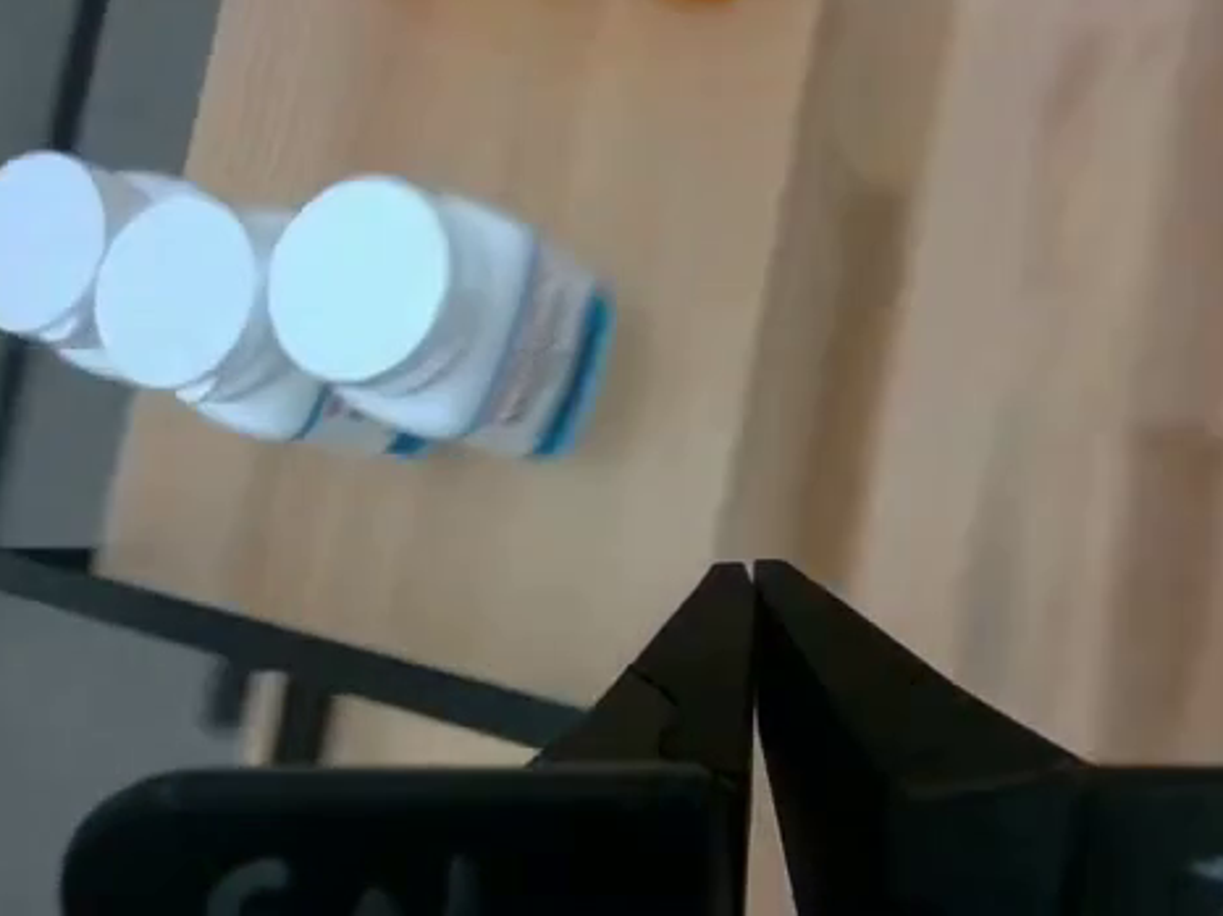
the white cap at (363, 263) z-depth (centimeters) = 15.4
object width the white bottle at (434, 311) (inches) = 1.8
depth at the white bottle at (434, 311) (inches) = 5.9
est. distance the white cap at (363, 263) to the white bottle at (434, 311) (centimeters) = 1.7
